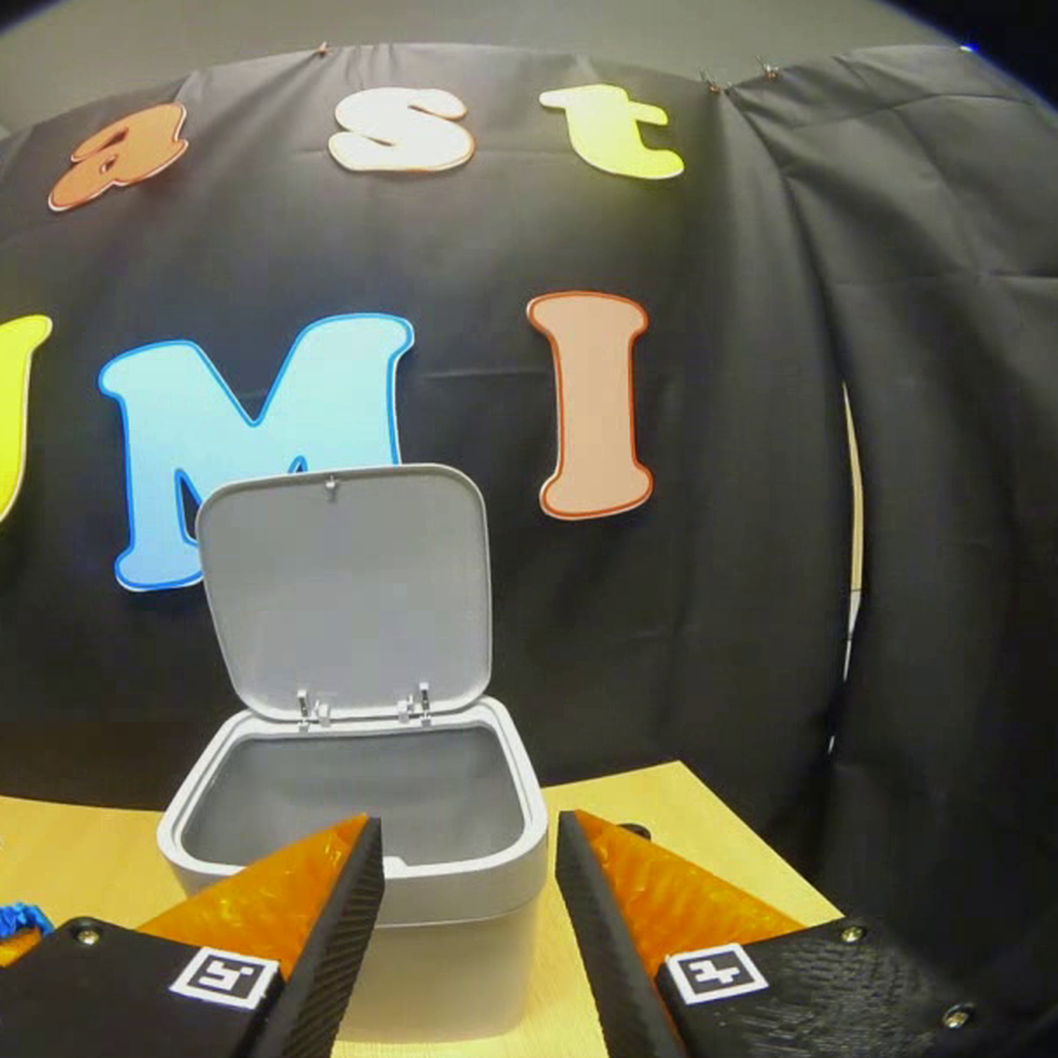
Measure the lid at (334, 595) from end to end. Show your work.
Physical span ≈ 18.3 cm
Edge pixels: (209, 605), (489, 584)
Span in pixels = √((489 − 209)² + (605 − 584)²) = 281 px
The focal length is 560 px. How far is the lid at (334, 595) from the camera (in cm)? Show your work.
Depth = focal length × physical span / span in pixels = 560 × 18.3 / 281 = 36.5 cm
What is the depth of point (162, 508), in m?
0.51
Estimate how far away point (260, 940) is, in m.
0.08
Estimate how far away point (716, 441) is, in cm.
62.3
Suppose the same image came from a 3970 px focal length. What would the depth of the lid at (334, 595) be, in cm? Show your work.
Depth = focal length × physical span / span in pixels = 3970 × 18.3 / 281 = 258.5 cm
